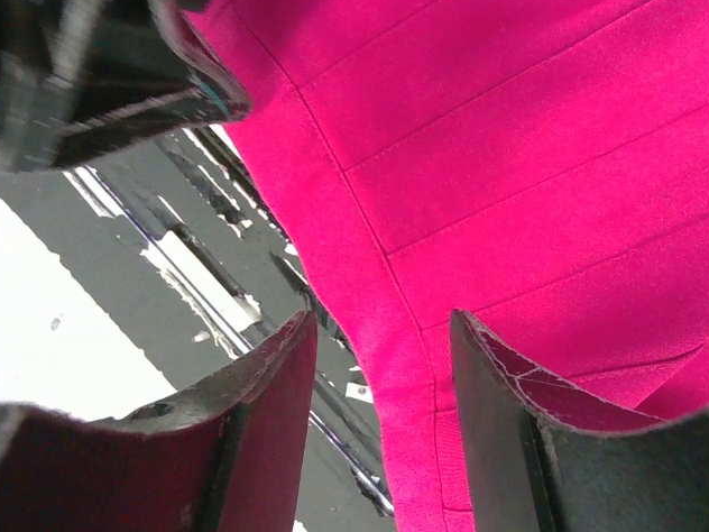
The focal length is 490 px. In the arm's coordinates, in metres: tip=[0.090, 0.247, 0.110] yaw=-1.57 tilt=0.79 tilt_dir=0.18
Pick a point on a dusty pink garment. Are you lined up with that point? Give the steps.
Dusty pink garment: at (565, 164)
Going straight down, the gripper lands at: (411, 285)
Offset right in the picture ≈ 0.064 m
Offset up in the picture ≈ 0.052 m
Picture right, in the arm's axes = (cos(yaw), sin(yaw)) = (cos(-1.57), sin(-1.57)) = (0.001, -1.000)
Picture up, in the arm's axes = (-sin(yaw), cos(yaw)) = (1.000, 0.001)
Move = offset right × picture right + offset up × picture up = 0.064 × (0.001, -1.000) + 0.052 × (1.000, 0.001) = (0.052, -0.064) m
Goal = tip + move = (0.090, 0.247) + (0.052, -0.064) = (0.142, 0.183) m
Length of the move = √(0.052² + (-0.064)²) = 0.082 m
Lined up (within 0.02 m)? 0.082 ≥ 0.02, so no
